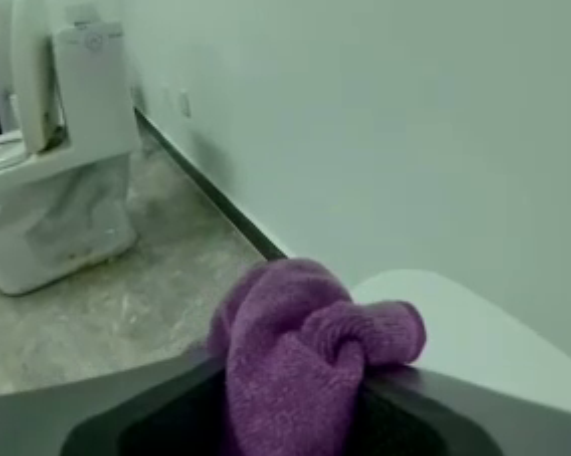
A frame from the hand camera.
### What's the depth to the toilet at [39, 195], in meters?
0.714m.

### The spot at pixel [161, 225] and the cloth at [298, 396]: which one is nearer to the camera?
The cloth at [298, 396].

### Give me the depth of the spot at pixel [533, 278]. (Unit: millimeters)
331mm.

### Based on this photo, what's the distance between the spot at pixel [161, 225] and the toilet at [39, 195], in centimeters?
45.3cm.

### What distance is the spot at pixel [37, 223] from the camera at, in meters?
0.752m.

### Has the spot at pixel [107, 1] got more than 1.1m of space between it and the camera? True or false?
True.

